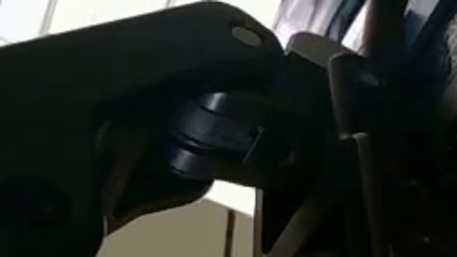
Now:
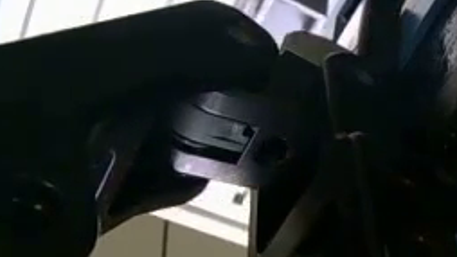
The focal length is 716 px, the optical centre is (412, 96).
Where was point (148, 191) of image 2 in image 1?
on the gripper
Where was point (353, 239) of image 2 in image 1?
on the gripper
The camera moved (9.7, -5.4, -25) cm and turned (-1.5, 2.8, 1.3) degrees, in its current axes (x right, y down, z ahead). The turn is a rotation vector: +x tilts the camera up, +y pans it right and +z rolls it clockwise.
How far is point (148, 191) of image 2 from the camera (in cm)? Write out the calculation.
In image 1: it moves with the camera, so can't triangulate
Estimated depth ≈ 10.1 cm
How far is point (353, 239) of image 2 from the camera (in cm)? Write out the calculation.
In image 1: it moves with the camera, so can't triangulate
Estimated depth ≈ 8.4 cm
